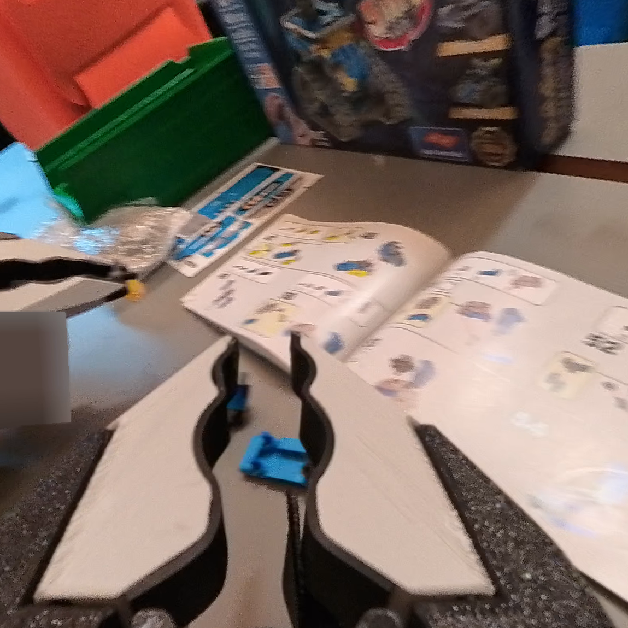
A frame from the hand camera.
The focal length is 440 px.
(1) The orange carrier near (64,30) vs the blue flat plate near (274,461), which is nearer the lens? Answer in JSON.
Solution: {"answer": "blue flat plate"}
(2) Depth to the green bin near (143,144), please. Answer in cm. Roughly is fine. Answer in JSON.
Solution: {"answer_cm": 50}
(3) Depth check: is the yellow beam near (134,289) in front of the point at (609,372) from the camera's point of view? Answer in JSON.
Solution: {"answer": false}
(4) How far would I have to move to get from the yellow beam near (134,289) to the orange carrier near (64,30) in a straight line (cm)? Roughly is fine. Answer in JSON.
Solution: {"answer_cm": 52}
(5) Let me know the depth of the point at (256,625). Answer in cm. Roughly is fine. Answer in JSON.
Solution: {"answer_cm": 17}
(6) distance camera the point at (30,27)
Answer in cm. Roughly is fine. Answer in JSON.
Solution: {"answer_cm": 58}
